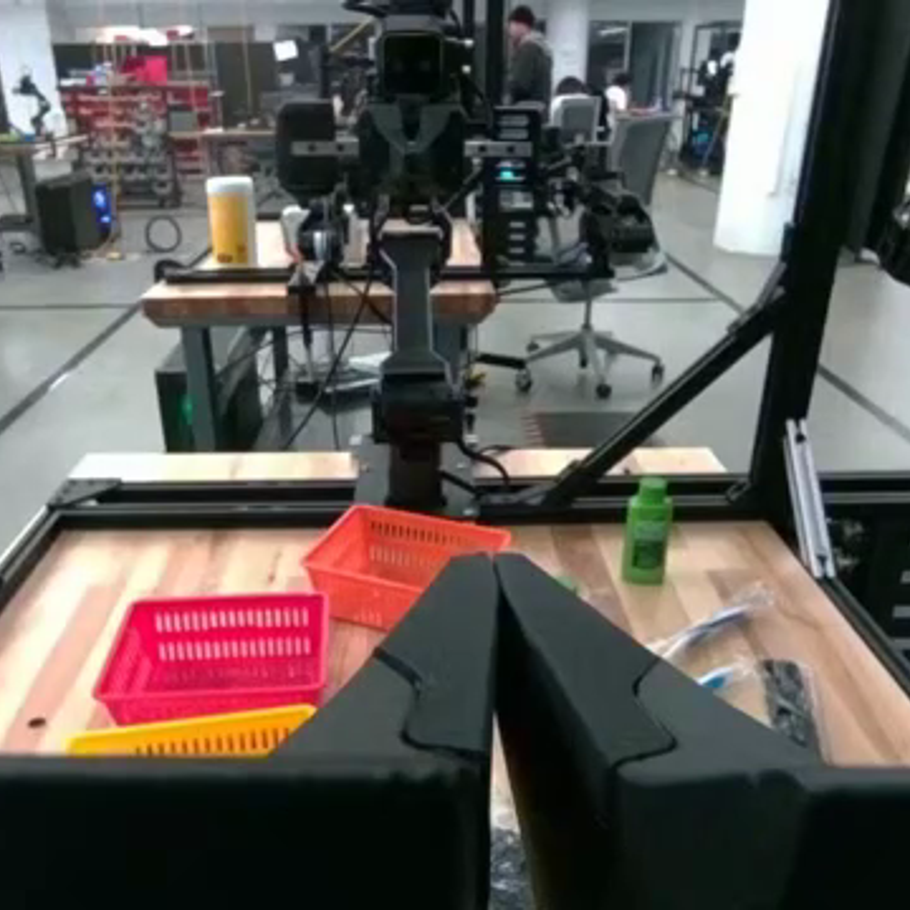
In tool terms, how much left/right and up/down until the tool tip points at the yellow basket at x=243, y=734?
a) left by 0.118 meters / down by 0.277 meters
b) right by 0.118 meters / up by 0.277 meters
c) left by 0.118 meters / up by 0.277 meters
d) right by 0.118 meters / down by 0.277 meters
a

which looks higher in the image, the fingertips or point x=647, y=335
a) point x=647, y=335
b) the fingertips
a

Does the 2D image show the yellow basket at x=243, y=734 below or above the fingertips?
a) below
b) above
a

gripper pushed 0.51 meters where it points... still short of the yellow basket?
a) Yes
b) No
b

